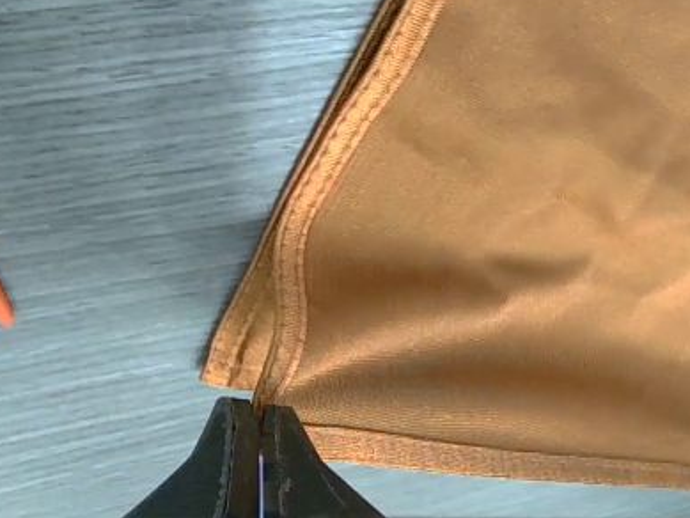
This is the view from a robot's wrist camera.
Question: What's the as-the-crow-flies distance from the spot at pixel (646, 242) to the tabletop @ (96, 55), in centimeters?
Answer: Approx. 15.0 centimeters.

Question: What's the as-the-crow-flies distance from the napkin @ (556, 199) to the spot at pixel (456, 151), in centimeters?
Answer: Approx. 3.4 centimeters.

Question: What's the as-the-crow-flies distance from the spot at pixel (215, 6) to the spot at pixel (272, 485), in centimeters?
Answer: Approx. 8.3 centimeters.

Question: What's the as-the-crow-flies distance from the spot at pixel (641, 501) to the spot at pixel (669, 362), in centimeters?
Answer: Approx. 12.1 centimeters.

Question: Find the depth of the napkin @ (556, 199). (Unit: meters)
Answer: Approx. 0.178 meters.

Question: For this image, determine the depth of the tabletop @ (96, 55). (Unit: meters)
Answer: Approx. 0.122 meters.

